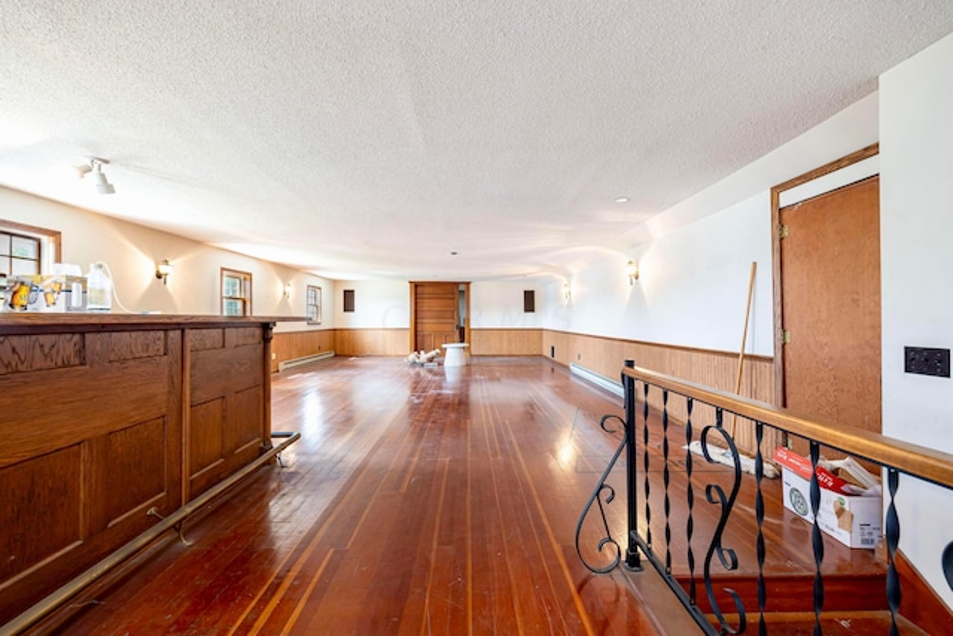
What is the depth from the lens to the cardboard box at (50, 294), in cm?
175.9
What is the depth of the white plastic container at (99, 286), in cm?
210.4
